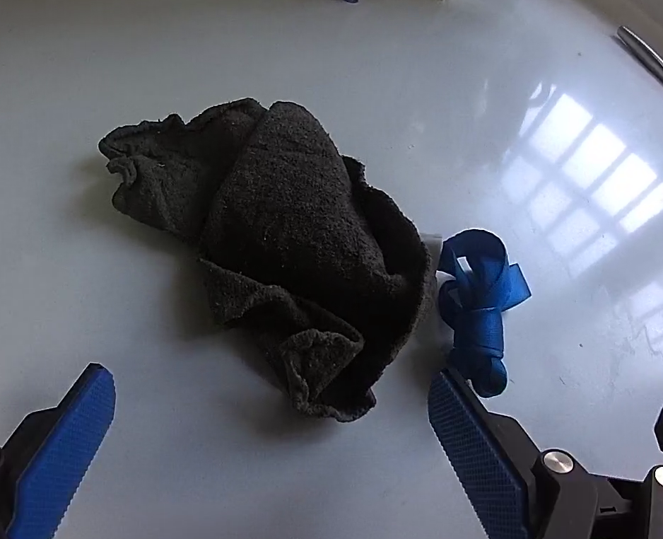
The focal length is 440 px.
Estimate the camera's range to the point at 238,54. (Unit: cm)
21.3 cm

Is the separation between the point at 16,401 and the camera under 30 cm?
yes

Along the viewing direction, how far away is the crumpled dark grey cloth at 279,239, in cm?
13.8 cm

